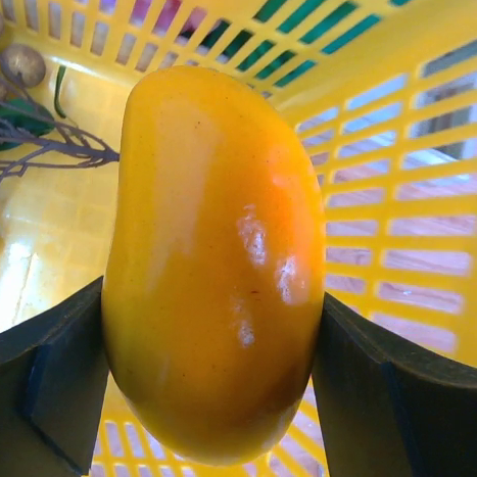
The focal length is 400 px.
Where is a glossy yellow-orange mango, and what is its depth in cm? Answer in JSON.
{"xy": [212, 287], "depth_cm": 9.5}
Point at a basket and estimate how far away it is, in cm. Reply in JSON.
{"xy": [403, 88], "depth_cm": 19.9}
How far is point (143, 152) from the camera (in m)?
0.10
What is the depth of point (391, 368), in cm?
7.3
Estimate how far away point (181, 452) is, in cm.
11.1
